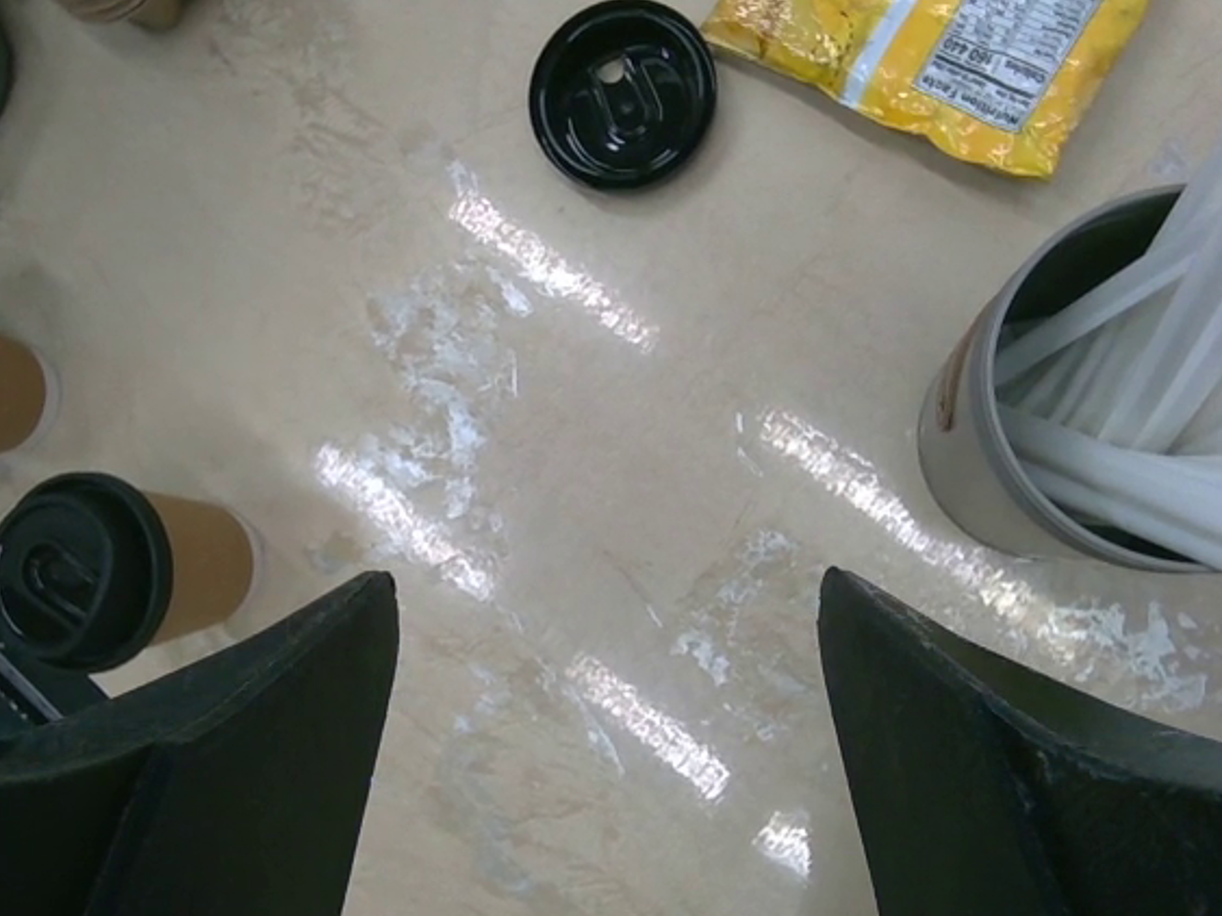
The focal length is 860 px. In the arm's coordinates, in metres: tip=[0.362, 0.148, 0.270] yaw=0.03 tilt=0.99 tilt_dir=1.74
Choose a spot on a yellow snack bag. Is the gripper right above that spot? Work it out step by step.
Yellow snack bag: pixel (945, 40)
Going straight down, the gripper lands at: (729, 578)
Gap right in the picture ≈ 0.100 m
Gap up in the picture ≈ 0.230 m
Picture right, in the arm's axes = (cos(yaw), sin(yaw)) = (cos(0.03), sin(0.03)) = (1.000, 0.030)
Picture up, in the arm's axes = (-sin(yaw), cos(yaw)) = (-0.030, 1.000)
Move = gap right × picture right + gap up × picture up = 0.100 × (1.000, 0.030) + 0.230 × (-0.030, 1.000) = (0.093, 0.233) m
Target = tip + move = (0.362, 0.148) + (0.093, 0.233) = (0.455, 0.381) m
Length of the move = √(0.093² + 0.233²) = 0.251 m
Lined up (within 0.02 m)? 0.251 ≥ 0.02, so no
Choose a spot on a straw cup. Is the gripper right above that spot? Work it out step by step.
Straw cup: pixel (971, 446)
Going straight down, the gripper lands at: (729, 578)
Gap right in the picture ≈ 0.085 m
Gap up in the picture ≈ 0.041 m
Picture right, in the arm's axes = (cos(yaw), sin(yaw)) = (cos(0.03), sin(0.03)) = (1.000, 0.030)
Picture up, in the arm's axes = (-sin(yaw), cos(yaw)) = (-0.030, 1.000)
Move = gap right × picture right + gap up × picture up = 0.085 × (1.000, 0.030) + 0.041 × (-0.030, 1.000) = (0.084, 0.044) m
Target = tip + move = (0.362, 0.148) + (0.084, 0.044) = (0.446, 0.192) m
Length of the move = √(0.084² + 0.044²) = 0.095 m
Lined up (within 0.02 m)? 0.095 ≥ 0.02, so no
